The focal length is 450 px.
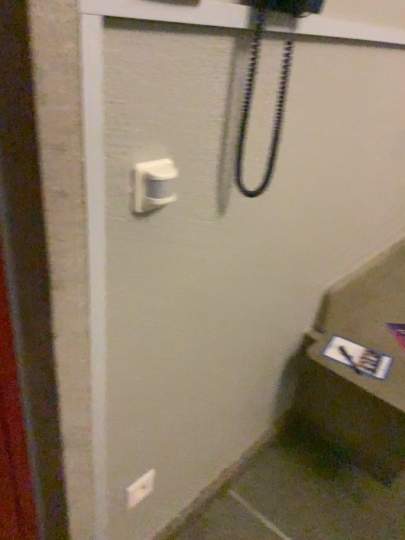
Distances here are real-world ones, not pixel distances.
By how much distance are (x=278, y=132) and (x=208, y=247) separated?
11.8 inches

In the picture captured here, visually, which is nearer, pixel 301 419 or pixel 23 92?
pixel 23 92

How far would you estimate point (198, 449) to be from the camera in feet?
4.38

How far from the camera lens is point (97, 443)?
2.95ft

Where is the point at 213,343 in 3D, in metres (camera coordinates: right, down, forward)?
(0.03, 0.20, 1.15)

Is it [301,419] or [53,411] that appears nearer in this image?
[53,411]

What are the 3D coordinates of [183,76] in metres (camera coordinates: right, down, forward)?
(-0.03, -0.31, 0.73)

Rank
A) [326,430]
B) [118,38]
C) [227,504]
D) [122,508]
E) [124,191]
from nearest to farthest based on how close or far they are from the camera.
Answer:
[118,38], [124,191], [122,508], [227,504], [326,430]

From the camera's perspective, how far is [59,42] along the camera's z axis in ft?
1.73

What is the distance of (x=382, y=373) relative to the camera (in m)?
1.44

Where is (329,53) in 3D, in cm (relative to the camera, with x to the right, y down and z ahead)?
(29, -48, 103)

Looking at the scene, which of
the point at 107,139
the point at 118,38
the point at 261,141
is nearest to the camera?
the point at 118,38

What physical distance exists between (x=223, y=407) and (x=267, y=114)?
0.85m

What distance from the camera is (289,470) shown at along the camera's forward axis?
5.34 feet

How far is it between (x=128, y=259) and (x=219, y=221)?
0.25 m

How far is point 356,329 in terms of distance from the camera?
5.42ft

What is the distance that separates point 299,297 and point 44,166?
1047mm

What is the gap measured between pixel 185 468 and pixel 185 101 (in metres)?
1.05

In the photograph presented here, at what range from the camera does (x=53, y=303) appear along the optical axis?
0.69 meters

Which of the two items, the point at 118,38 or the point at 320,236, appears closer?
the point at 118,38

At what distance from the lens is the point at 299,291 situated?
144 cm

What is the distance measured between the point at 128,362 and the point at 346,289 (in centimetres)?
109

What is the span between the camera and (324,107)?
1102 millimetres
